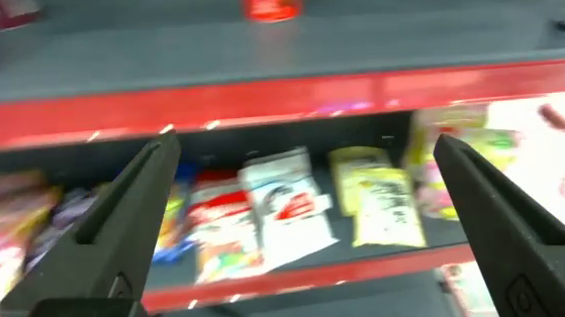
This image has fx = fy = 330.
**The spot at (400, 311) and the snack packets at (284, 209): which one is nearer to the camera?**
The snack packets at (284, 209)

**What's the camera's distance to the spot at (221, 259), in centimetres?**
Approximately 61.0 centimetres

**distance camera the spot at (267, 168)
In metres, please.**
Approximately 0.711 metres

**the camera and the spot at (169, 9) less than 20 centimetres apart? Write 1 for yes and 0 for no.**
0

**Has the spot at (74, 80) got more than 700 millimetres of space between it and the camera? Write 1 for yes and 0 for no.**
0

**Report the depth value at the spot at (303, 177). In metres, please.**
Approximately 0.706 metres

